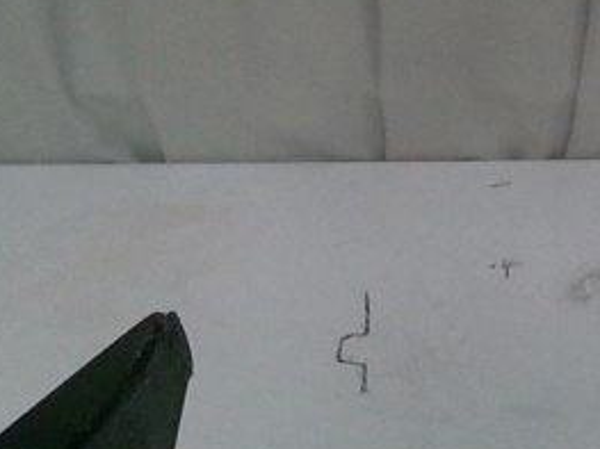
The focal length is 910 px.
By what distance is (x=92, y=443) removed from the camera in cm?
8.5

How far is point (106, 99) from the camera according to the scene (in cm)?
58.8

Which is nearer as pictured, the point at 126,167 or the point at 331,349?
the point at 331,349

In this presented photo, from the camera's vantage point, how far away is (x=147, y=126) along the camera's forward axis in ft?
1.97

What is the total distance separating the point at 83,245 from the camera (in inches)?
22.17

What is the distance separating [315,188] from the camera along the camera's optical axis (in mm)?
588

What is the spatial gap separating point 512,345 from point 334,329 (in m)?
0.09

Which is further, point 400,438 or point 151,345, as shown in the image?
point 400,438

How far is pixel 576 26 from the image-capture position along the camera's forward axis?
50.1 centimetres

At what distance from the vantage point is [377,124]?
1.883 ft

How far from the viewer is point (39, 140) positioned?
24.36 inches

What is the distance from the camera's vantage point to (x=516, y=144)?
57.4 centimetres

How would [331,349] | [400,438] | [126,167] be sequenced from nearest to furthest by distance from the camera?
[400,438]
[331,349]
[126,167]

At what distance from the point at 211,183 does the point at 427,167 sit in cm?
14.0

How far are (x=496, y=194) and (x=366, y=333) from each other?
14.5 cm

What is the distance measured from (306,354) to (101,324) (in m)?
0.11

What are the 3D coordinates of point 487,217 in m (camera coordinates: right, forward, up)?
(0.113, 0.546, 0.004)

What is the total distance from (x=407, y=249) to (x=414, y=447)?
0.14 m

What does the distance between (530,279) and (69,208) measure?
0.944 feet

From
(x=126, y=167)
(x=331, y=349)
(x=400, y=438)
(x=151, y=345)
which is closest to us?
(x=151, y=345)

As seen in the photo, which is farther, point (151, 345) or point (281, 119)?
point (281, 119)

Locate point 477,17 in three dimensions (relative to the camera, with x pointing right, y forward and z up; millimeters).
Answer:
(101, 503, 118)

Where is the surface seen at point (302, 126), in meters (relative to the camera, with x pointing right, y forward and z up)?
(0.002, 0.581, 0.062)
